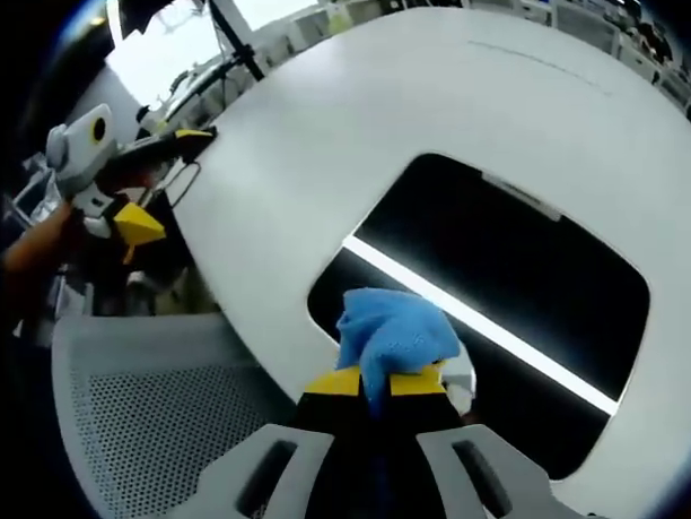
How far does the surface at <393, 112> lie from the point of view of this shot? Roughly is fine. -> 22 cm.
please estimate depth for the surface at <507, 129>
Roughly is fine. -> 16 cm.
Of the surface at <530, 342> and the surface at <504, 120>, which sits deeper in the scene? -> The surface at <504, 120>.
